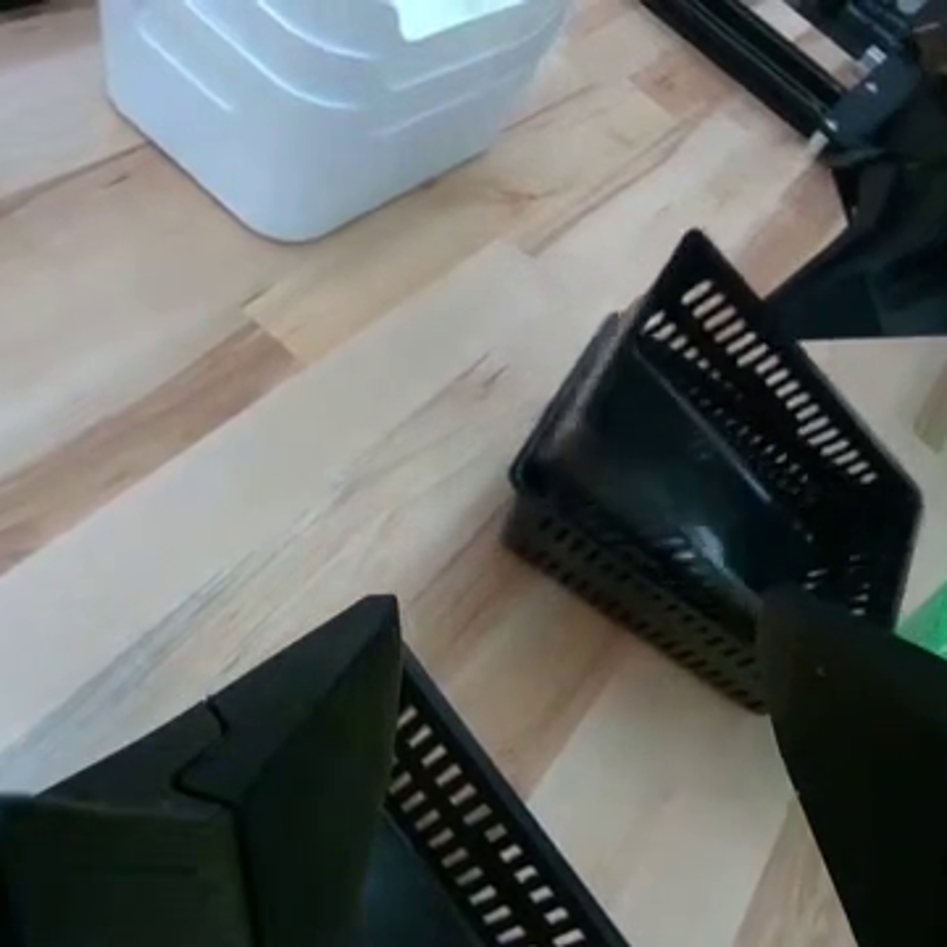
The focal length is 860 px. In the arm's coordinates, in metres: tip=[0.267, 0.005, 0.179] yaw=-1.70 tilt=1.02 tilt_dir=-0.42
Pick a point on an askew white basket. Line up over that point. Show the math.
Askew white basket: at (314, 109)
Spot straight below the gripper: (268, 879)
Error right in the picture ≈ -0.040 m (as if seen from straight overhead; perspective puts the point's pixel right of the landing spot)
Error up in the picture ≈ 0.252 m
Picture right, in the arm's axes = (cos(yaw), sin(yaw)) = (cos(-1.70), sin(-1.70)) = (-0.129, -0.992)
Picture up, in the arm's axes = (-sin(yaw), cos(yaw)) = (0.992, -0.129)
Move = error right · picture right + error up · picture up = -0.040 · (-0.129, -0.992) + 0.252 · (0.992, -0.129) = (0.255, 0.007) m
New position = tip + move = (0.267, 0.005) + (0.255, 0.007) = (0.522, 0.012) m
Length of the move = √(0.255² + 0.007²) = 0.255 m
Lined up before the move (within 0.02 m)? 0.255 ≥ 0.02, so no
